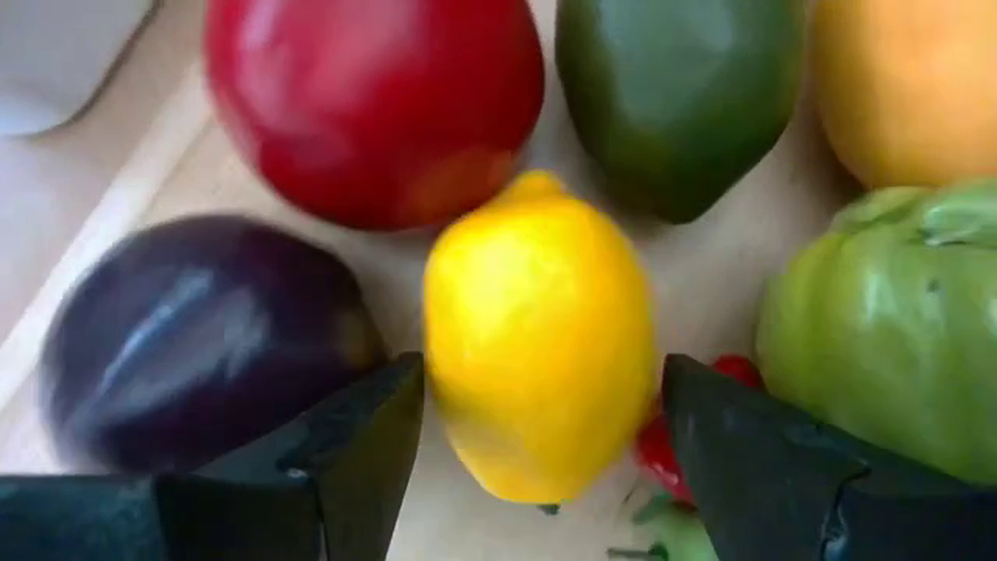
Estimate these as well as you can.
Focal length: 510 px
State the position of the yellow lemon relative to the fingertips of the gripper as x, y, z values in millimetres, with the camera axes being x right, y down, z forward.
[-4, -6, -19]

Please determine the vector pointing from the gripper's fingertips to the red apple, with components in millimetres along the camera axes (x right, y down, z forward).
[-33, -51, -21]

